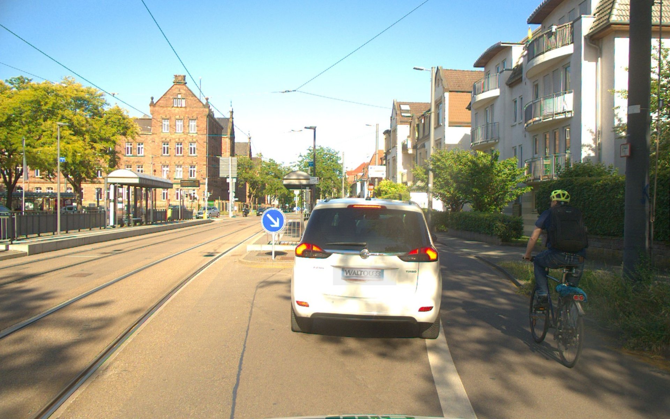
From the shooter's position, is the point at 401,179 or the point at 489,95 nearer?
the point at 489,95

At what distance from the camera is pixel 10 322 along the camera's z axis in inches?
295

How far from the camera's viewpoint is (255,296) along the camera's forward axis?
964 centimetres

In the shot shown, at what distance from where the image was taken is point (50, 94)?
5305cm

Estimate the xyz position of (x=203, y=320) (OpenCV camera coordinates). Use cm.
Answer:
(-185, 147, 760)

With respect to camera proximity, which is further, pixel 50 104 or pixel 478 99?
pixel 50 104

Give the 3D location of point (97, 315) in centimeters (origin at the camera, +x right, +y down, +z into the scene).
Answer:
(-345, 148, 798)

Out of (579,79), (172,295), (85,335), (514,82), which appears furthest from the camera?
(514,82)

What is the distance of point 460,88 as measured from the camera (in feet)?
164

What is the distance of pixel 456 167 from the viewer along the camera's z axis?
31098mm

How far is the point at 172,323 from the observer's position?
7.42m

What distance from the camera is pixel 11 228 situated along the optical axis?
64.1 feet

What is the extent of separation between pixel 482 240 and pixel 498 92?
44.8ft

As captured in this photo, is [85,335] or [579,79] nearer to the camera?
[85,335]

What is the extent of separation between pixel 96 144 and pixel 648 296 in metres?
57.7

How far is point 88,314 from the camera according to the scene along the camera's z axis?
8.09 metres

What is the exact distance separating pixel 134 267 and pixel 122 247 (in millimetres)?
7966

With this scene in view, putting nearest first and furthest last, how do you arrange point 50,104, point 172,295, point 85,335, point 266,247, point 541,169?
point 85,335 → point 172,295 → point 266,247 → point 541,169 → point 50,104

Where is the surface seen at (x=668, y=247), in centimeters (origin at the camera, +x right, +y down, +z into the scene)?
(746, 90, 1282)

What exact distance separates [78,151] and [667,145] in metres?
46.8

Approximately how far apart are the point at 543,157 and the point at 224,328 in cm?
2519

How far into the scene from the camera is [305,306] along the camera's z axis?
6.32m

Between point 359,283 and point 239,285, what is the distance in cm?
530
